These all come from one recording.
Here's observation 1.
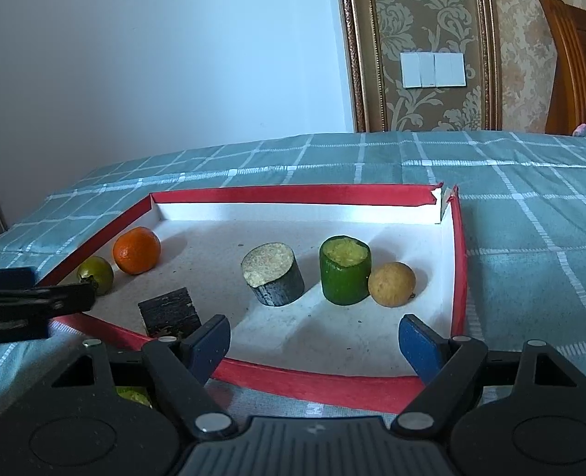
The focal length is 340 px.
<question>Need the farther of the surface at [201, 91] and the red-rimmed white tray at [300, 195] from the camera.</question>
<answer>the surface at [201, 91]</answer>
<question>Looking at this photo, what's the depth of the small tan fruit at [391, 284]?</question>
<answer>0.200 m</answer>
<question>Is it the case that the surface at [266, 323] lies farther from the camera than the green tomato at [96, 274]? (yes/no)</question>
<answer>no</answer>
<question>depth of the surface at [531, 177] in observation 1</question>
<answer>0.346 m</answer>
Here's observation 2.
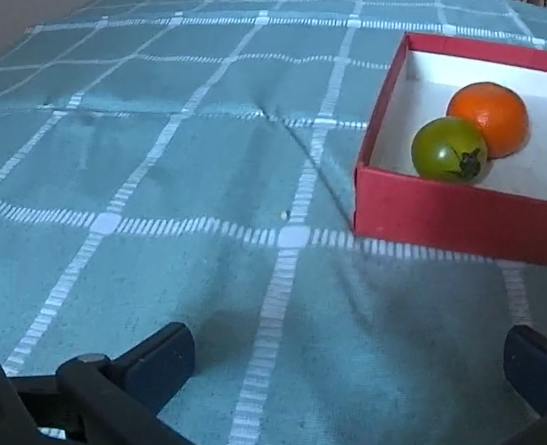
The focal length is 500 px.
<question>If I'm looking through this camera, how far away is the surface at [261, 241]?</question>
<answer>0.211 m</answer>
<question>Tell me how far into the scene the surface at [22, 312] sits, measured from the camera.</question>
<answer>0.184 m</answer>
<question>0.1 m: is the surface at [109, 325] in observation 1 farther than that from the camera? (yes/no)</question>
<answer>yes</answer>
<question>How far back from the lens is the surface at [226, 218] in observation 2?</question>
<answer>0.223 m</answer>
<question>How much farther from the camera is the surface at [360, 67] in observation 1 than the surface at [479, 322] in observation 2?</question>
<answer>0.556 m</answer>
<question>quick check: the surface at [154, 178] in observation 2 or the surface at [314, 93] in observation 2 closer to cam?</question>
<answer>the surface at [154, 178] in observation 2</answer>
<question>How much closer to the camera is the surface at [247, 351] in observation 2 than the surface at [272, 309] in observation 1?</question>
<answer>0.064 m</answer>
